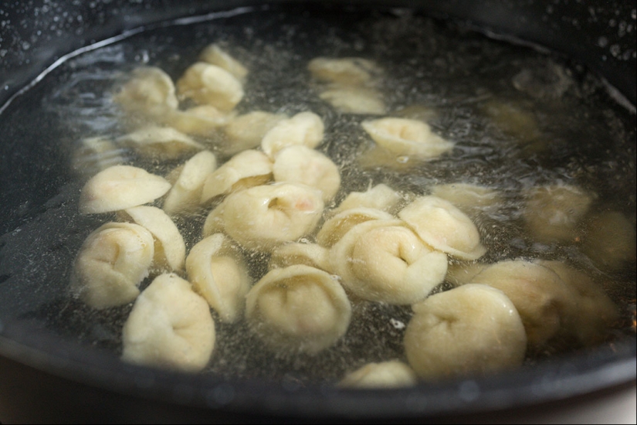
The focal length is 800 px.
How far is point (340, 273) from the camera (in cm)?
25.7
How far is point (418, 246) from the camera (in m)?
0.26
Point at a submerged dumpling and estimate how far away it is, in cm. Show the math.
Position in the image: (465, 334)
Opposite edges: (404, 341), (523, 326)
Span in pixels = √((523 − 404)² + (341 − 326)²) = 120 px
Real span ≈ 3.5 cm
Depth = focal length × real span / span in pixels = 800 × 3.5 / 120 = 23.3 cm
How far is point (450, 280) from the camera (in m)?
0.26
